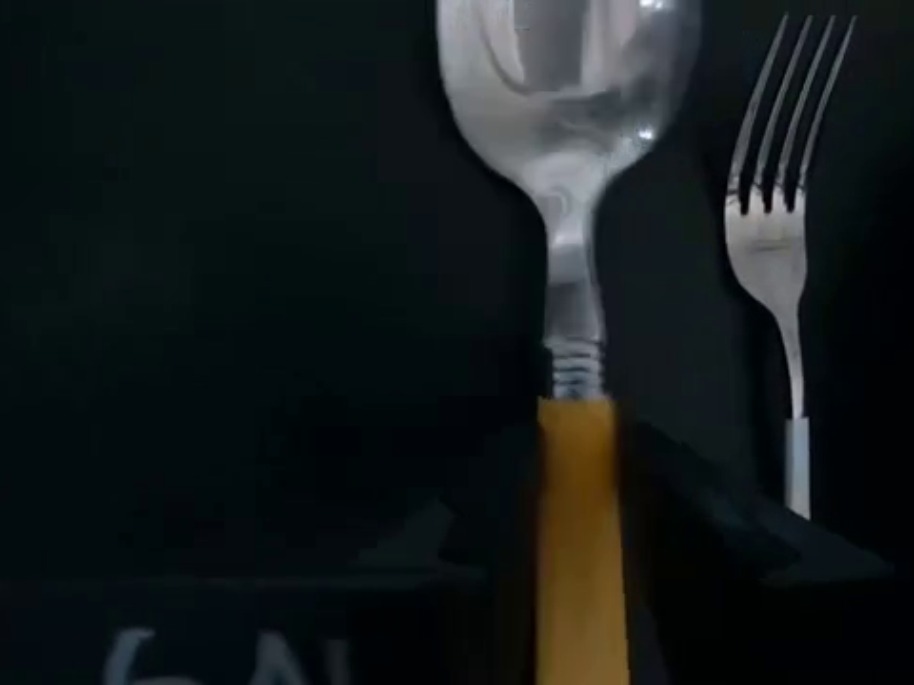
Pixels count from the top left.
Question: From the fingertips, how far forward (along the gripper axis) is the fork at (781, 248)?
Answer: approximately 3.3 cm

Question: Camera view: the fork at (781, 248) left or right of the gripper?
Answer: right

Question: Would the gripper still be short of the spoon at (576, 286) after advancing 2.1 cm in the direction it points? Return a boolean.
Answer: false

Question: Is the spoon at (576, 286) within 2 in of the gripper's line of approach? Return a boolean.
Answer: true

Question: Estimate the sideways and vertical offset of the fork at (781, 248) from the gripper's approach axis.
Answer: right by 4.2 cm and up by 3.1 cm

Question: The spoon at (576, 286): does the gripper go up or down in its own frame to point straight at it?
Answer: up

